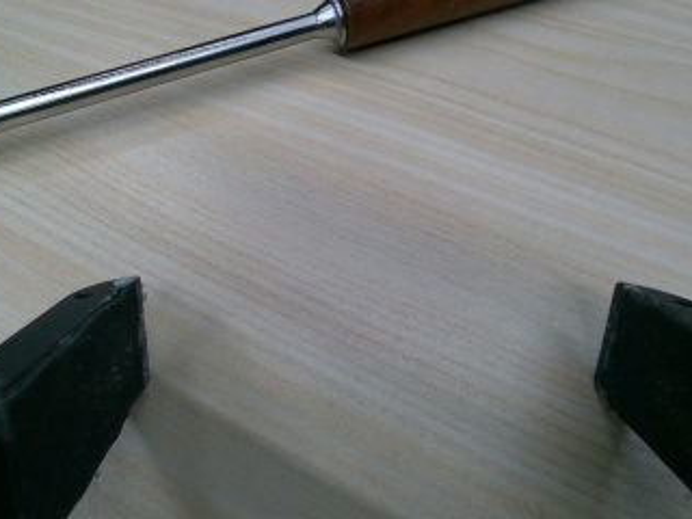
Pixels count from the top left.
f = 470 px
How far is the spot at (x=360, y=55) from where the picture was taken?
~13.9 cm.
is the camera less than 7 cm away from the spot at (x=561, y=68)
No.
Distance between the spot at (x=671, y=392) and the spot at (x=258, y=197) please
~8.9 cm.
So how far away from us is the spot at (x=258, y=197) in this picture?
~11.5 cm.
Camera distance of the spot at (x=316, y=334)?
~9.9 cm.
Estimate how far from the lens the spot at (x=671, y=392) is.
~7.1 cm.
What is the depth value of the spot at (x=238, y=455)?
~8.8 cm.
